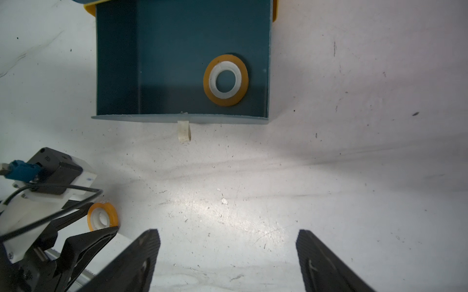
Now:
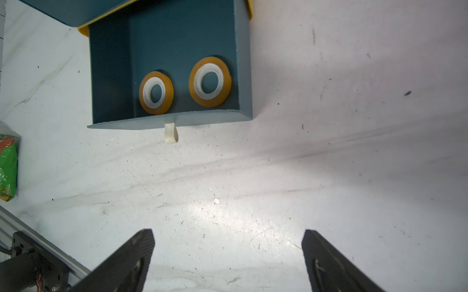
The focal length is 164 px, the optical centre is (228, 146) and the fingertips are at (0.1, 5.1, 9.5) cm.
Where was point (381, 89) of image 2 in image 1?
[392, 108]
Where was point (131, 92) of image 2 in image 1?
[136, 81]
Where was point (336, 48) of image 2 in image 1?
[354, 62]
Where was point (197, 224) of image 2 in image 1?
[202, 223]
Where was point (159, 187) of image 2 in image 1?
[163, 184]
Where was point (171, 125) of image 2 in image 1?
[186, 123]
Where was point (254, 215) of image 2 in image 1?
[262, 217]
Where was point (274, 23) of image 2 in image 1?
[296, 29]
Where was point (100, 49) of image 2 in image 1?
[107, 32]
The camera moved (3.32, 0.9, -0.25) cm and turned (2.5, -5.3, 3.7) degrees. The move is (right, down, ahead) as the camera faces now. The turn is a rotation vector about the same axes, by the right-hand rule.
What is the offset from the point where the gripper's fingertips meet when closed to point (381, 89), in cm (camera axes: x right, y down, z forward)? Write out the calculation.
In image 1: (392, 108)
Lens distortion: small
With the camera's turn undone = (392, 108) rotated by (-2.5, 5.3, -3.7) degrees = (420, 100)
Disparity in x = 420 − 381 = 39 px
Pixels from centre = 420 − 228 = 192 px
Depth = (focal length × move right − pixels from centre × move ahead) / disparity = (164 × 3.32 − 192 × (-0.25)) / 39 = (544.48 − (-48)) / 39 = 592.48 / 39 = 15.2 cm
Right of the camera ≈ 14.2 cm
Down from the camera ≈ -4.9 cm
From the fingertips = (right, down, depth) − fingertips = (14.2, -4.9, 15.2) − (0.1, 5.1, 9.5) = (14.1, -10.0, 5.7) cm
Would the fingertips close on that exact spot? no
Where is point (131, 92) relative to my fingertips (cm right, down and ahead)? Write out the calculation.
In image 1: (136, 81)
Lens distortion: small
With the camera's turn undone = (136, 81) rotated by (-2.5, 5.3, -3.7) degrees = (153, 97)
Disparity in x = 153 − 131 = 22 px
Pixels from centre = 153 − 228 = -75 px
Depth = (focal length × move right − pixels from centre × move ahead) / disparity = (164 × 3.32 − (-75) × (-0.25)) / 22 = (544.48 − 18.75) / 22 = 525.73 / 22 = 23.9 cm
Right of the camera ≈ -14.1 cm
Down from the camera ≈ -7.3 cm
From the fingertips = (right, down, depth) − fingertips = (-14.1, -7.3, 23.9) − (0.1, 5.1, 9.5) = (-14.2, -12.4, 14.4) cm
Would the fingertips close on that exact spot? no
